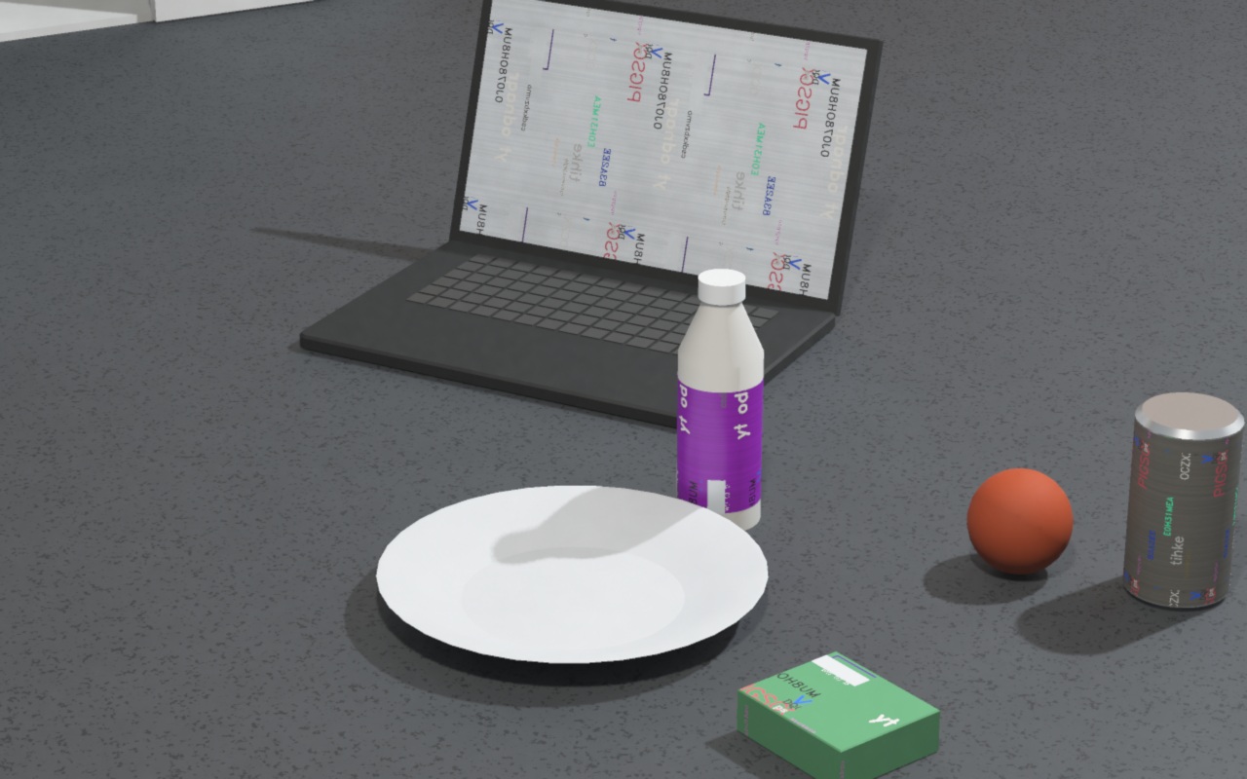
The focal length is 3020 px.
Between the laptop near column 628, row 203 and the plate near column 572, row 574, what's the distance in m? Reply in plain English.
About 0.53 meters, straight-line.

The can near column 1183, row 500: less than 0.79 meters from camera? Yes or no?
No

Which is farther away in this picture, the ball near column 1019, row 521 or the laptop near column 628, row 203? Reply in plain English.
The laptop is deeper.

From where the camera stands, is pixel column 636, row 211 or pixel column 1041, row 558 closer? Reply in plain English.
I'd say pixel column 1041, row 558.

